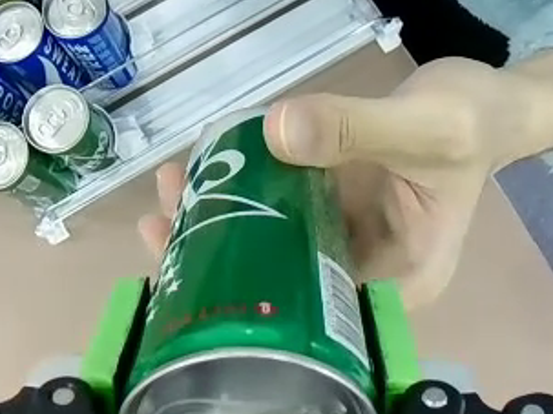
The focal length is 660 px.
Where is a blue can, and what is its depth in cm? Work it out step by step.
Pixel: (90, 30)
Opposite edges: (73, 56), (115, 15)
Size in pixels = √((115 − 73)² + (56 − 15)²) = 59 px
Real size ≈ 4.7 cm
Distance from the camera = focal length × real size / size in pixels = 660 × 4.7 / 59 = 52.6 cm
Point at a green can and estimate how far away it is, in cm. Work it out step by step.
Pixel: (66, 126)
Opposite edges: (59, 155), (88, 102)
Size in pixels = √((88 − 59)² + (155 − 102)²) = 60 px
Real size ≈ 4.4 cm
Distance from the camera = focal length × real size / size in pixels = 660 × 4.4 / 60 = 48.4 cm
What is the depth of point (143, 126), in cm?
60.5
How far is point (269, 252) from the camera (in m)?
0.13
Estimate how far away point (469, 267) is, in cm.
56.2
